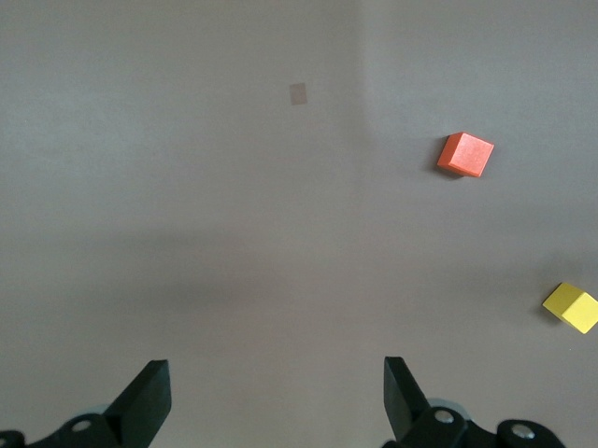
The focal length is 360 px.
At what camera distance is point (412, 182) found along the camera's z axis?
54.9 centimetres

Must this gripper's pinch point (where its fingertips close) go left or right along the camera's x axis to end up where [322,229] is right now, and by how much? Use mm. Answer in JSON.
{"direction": "right", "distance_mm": 42}

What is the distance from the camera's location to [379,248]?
567 mm

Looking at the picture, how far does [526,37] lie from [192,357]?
706 millimetres

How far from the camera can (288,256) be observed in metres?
0.57

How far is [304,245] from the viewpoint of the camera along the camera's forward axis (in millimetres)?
567

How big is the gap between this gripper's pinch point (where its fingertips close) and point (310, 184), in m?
0.41

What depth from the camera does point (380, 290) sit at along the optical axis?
57.9cm

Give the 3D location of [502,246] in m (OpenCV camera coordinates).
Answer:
(0.314, 0.029, 0.565)

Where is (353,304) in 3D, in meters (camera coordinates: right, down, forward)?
(0.083, 0.123, 0.583)

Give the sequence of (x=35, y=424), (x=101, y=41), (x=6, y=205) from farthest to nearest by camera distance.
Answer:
(x=35, y=424), (x=6, y=205), (x=101, y=41)

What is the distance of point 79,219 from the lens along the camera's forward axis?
564mm

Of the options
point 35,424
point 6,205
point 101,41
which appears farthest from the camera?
point 35,424

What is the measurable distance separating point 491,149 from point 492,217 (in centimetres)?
11.5

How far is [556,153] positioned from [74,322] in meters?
0.81

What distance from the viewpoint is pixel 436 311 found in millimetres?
583

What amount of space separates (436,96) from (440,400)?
0.49 m

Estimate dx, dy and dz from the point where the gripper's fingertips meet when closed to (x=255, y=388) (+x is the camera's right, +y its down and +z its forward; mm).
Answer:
(-68, 210, 446)

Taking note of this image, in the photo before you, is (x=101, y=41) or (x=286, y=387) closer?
(x=101, y=41)

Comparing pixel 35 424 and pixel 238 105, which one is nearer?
pixel 238 105

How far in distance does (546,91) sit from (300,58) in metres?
0.36

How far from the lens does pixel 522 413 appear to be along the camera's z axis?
0.61 meters

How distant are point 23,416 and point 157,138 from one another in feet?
1.76

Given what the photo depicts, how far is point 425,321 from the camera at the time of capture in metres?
0.59

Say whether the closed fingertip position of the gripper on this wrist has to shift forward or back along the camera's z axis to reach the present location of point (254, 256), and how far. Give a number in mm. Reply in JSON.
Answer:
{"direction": "forward", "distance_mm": 407}

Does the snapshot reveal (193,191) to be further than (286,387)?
No

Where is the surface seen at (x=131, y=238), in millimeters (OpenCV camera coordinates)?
(-269, 16, 568)
